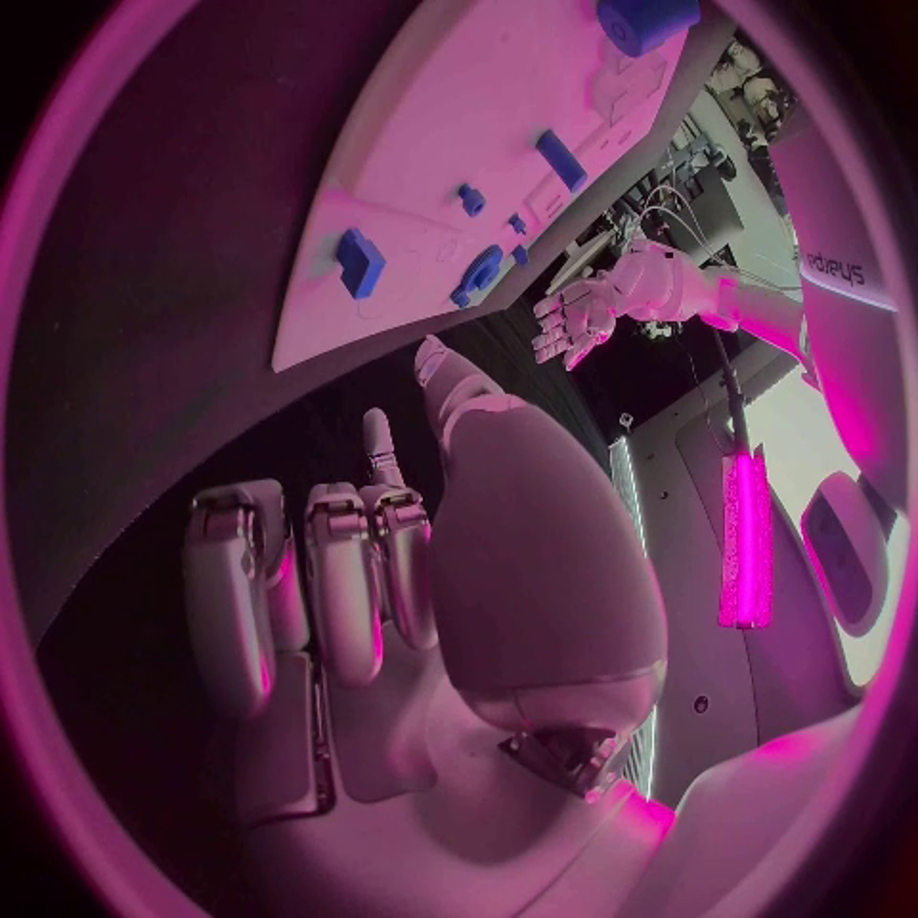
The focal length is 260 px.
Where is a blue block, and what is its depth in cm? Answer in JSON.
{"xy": [362, 262], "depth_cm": 10.8}
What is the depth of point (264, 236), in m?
0.080
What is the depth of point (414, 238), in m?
0.155
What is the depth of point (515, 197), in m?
0.187
